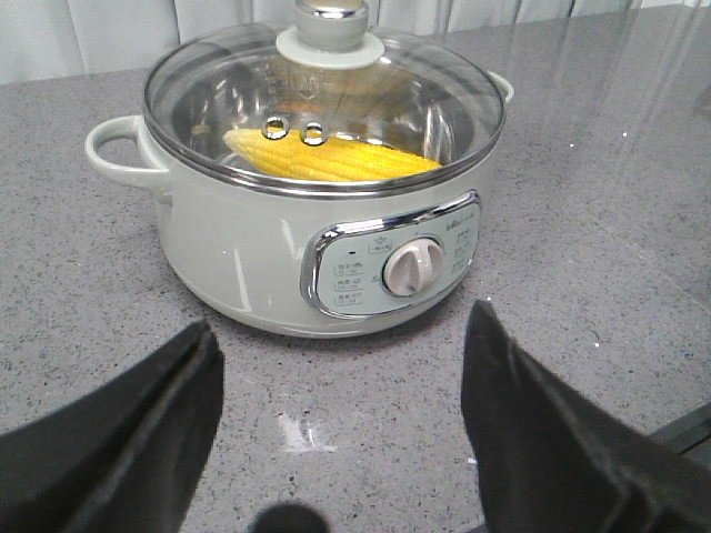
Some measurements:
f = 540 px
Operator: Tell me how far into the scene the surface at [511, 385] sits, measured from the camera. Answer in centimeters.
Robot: about 10 centimeters
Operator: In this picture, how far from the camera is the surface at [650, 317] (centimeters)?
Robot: about 42 centimeters
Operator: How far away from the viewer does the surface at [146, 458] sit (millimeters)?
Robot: about 79 millimeters
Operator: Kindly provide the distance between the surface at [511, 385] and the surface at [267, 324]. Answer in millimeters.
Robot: about 263 millimeters
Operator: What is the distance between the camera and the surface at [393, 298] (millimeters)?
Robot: about 325 millimeters
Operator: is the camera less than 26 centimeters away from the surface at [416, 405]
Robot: no
